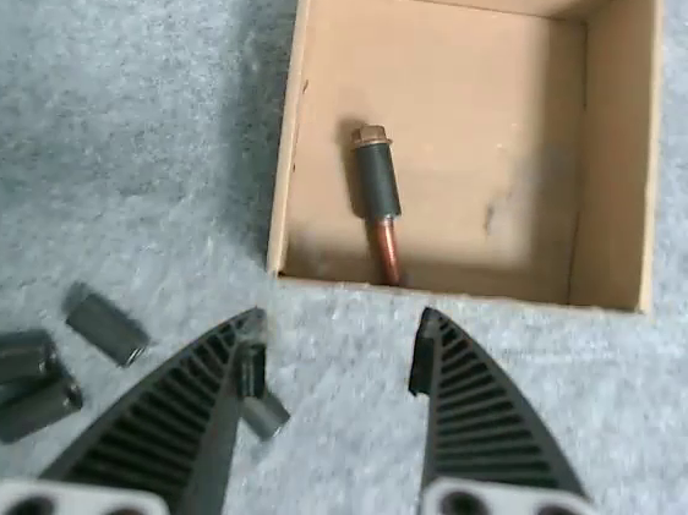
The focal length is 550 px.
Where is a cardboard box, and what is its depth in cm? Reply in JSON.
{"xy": [468, 173], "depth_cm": 27.2}
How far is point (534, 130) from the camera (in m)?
0.276
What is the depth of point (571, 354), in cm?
26.5
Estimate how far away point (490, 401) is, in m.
0.095
